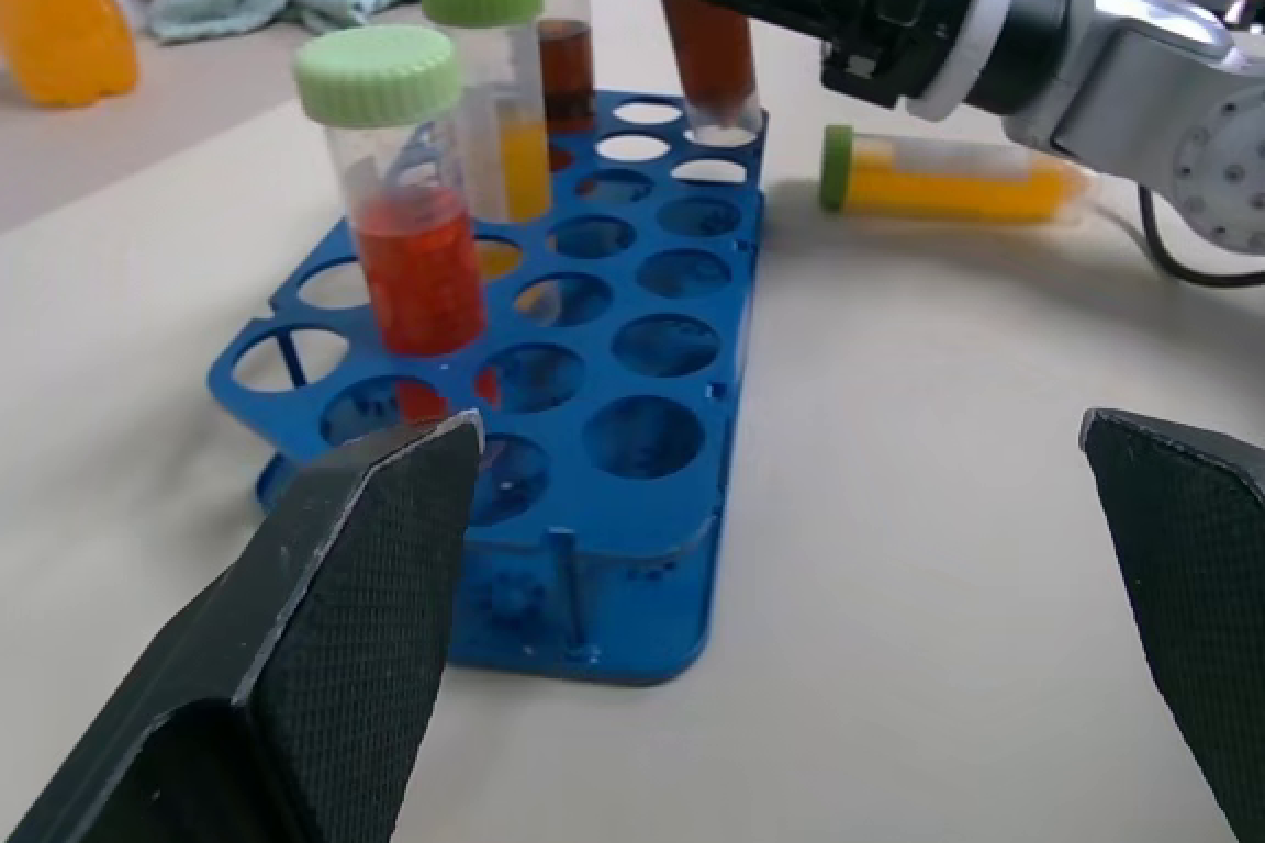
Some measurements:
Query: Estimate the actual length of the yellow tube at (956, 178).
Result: I make the yellow tube at (956, 178) about 0.109 m.
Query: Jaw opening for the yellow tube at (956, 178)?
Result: Close to 0.033 m.
